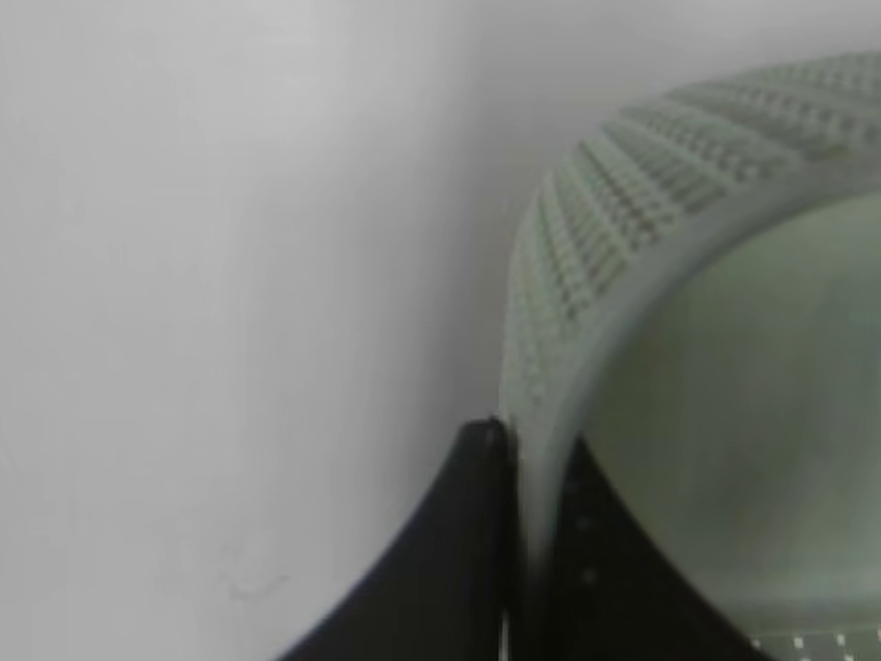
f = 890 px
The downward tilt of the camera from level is 68 degrees.
